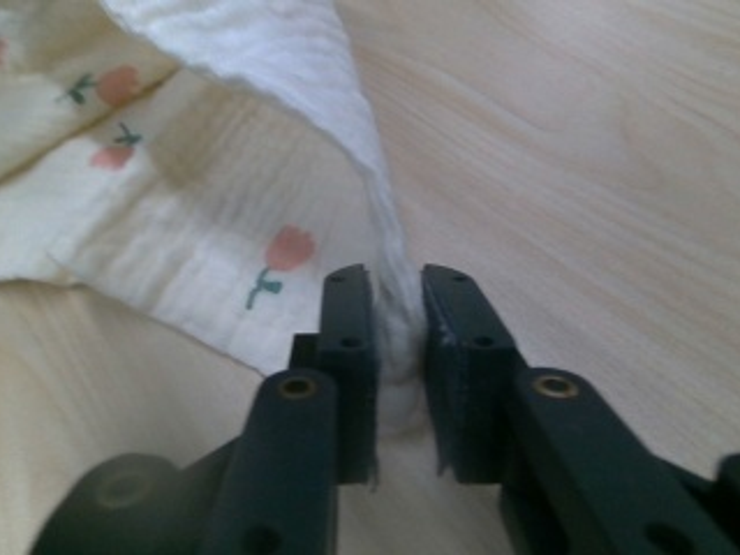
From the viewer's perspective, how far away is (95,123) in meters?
0.182

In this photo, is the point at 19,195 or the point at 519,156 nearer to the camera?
the point at 519,156

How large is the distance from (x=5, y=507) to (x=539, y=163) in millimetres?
159

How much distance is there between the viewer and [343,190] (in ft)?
0.427

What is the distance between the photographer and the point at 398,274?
3.79 inches

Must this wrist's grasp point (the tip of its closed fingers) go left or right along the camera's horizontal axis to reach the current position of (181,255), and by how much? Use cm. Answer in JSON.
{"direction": "left", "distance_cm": 5.4}

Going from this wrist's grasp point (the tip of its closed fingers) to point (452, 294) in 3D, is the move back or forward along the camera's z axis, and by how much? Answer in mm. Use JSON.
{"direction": "back", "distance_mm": 25}

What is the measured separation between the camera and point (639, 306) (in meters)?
0.113

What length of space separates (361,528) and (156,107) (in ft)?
0.502

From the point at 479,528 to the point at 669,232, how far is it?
0.081m

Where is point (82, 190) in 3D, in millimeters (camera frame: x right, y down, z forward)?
(-94, -28, 159)

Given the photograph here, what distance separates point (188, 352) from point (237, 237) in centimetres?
3.2

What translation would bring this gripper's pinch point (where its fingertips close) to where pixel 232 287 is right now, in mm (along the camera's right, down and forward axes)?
(-37, -4, 5)

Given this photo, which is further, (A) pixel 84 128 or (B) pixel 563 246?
(A) pixel 84 128

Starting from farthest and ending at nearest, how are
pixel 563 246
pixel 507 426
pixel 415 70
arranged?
pixel 415 70 > pixel 563 246 > pixel 507 426

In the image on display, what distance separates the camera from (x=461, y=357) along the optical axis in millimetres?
73

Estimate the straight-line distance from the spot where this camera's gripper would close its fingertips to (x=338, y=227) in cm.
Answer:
2.4

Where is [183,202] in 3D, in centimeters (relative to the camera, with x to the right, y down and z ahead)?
(-5.4, -2.2, 14.5)

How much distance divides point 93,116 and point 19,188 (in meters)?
0.037

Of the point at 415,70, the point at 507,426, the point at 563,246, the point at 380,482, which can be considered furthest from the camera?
the point at 415,70

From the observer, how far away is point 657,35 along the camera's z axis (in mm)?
155

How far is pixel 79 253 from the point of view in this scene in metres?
0.139

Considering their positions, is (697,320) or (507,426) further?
(697,320)

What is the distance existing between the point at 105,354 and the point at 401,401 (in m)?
0.087

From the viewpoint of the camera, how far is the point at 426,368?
3.47 inches

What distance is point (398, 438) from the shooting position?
93 millimetres

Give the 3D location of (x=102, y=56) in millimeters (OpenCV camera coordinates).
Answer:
(-102, -84, 186)
